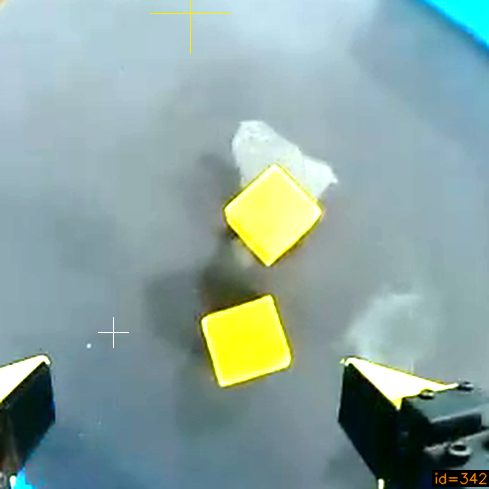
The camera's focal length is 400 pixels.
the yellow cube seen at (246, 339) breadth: 3.2 cm
